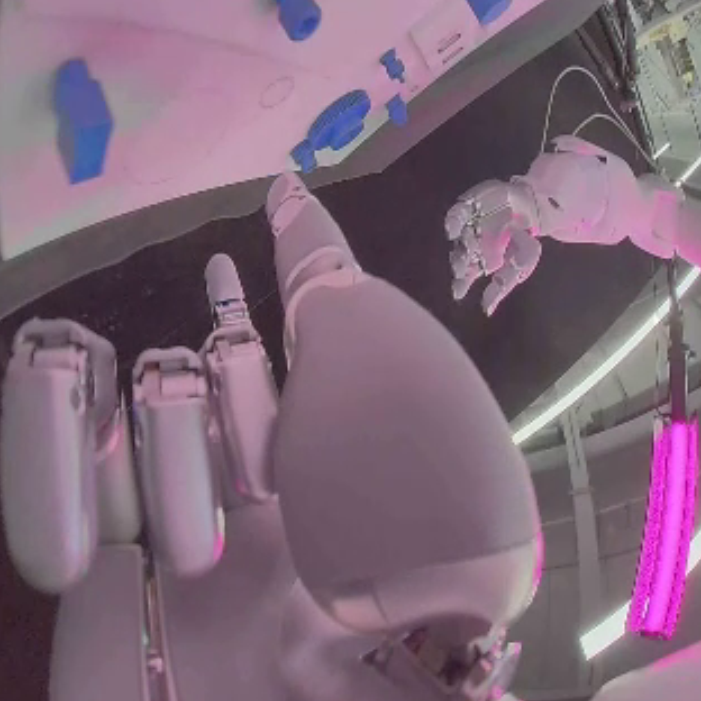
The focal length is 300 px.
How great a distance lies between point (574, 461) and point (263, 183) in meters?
2.972

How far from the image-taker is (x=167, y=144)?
0.394 feet

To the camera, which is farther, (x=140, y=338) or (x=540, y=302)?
(x=540, y=302)

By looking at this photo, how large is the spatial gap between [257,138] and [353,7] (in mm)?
105

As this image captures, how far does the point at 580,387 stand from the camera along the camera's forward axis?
6.985ft

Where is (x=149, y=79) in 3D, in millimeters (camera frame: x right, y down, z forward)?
(-72, -80, 77)

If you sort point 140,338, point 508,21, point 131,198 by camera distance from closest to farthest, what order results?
1. point 131,198
2. point 508,21
3. point 140,338

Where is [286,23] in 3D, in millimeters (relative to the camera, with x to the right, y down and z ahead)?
(-18, -82, 71)

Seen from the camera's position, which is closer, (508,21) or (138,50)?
(138,50)

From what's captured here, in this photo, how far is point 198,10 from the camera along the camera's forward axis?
0.186 ft

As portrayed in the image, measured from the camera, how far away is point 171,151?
0.419 feet

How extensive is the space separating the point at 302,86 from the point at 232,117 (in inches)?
1.94

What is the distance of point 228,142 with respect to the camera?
6.37 inches

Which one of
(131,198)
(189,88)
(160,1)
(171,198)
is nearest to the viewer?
(160,1)

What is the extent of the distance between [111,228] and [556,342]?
5.043 feet

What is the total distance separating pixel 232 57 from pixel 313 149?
155 mm

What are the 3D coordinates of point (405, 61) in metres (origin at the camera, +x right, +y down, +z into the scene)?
(0.054, -0.197, 0.213)

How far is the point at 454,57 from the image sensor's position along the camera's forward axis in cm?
24.5

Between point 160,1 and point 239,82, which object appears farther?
point 239,82

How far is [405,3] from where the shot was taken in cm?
13.0

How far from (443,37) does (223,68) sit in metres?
0.189

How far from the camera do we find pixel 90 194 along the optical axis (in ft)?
0.338

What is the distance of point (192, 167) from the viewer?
0.157m
